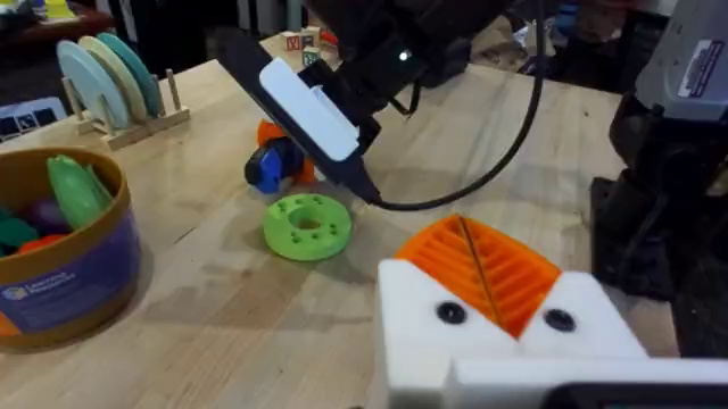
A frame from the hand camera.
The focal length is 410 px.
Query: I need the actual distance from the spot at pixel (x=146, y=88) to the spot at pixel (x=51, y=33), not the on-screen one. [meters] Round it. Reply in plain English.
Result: Going straight from the spot at pixel (x=146, y=88) to the spot at pixel (x=51, y=33) covers 1.02 m.
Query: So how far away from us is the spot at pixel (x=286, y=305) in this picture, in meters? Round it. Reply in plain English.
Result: Looking through the camera, the spot at pixel (x=286, y=305) is about 0.35 m away.
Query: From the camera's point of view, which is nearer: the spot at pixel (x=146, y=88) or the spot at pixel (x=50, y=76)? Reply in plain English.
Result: Of the spot at pixel (x=146, y=88) and the spot at pixel (x=50, y=76), the shallower in depth is the spot at pixel (x=146, y=88).
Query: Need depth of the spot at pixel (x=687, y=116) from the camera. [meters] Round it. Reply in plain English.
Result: The range from the camera to the spot at pixel (x=687, y=116) is 0.34 m.
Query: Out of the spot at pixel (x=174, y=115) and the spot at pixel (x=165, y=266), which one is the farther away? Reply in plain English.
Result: In this photo, of the spot at pixel (x=174, y=115) and the spot at pixel (x=165, y=266), the more distant one is the spot at pixel (x=174, y=115).
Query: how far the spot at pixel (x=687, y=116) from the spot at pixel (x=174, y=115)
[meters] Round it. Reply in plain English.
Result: The direct distance between the spot at pixel (x=687, y=116) and the spot at pixel (x=174, y=115) works out to 0.59 m.
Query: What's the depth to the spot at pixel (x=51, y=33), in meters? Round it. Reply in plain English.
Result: In camera coordinates, the spot at pixel (x=51, y=33) has a depth of 1.23 m.
